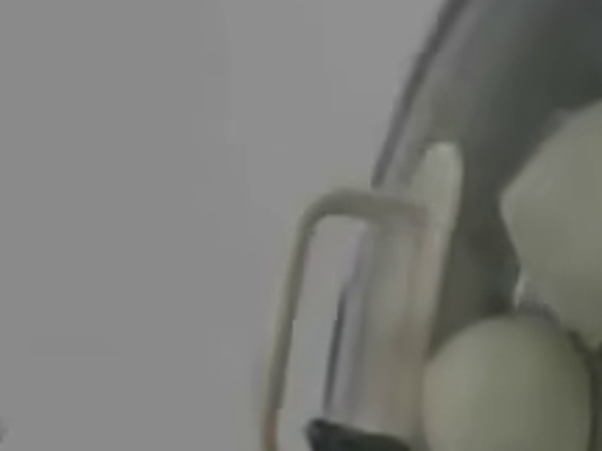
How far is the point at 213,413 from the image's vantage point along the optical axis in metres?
0.59

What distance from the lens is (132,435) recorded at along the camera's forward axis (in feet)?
1.92

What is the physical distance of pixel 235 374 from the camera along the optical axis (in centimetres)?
59.6

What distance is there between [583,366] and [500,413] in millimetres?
36

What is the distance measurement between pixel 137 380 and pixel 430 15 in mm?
297

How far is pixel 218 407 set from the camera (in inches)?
23.40

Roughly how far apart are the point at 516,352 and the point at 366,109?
10.43 inches

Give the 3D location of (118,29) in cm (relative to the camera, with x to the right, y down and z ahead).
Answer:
(-11.8, -12.6, 57.9)

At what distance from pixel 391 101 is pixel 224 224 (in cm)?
13.0

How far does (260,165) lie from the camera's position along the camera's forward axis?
1.961 feet

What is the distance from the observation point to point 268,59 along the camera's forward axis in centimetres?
58.9

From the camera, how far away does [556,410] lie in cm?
35.6

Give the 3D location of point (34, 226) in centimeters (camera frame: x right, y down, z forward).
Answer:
(-17.3, 0.1, 57.8)

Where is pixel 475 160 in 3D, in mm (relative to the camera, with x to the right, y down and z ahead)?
(66, -26, 381)

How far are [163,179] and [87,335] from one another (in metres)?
0.11

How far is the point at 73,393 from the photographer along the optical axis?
0.58m

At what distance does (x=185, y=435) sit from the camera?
59.0cm
